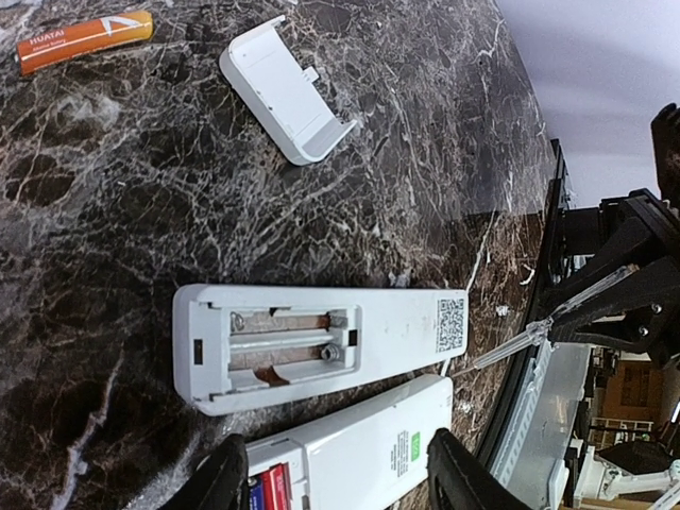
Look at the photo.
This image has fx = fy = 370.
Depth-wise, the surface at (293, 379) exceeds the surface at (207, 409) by 0.022 meters.
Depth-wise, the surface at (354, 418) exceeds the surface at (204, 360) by 0.043 meters.
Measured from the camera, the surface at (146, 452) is 0.090 meters away.
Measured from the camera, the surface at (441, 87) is 0.227 meters away.
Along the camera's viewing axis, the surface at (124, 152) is 0.093 meters out.
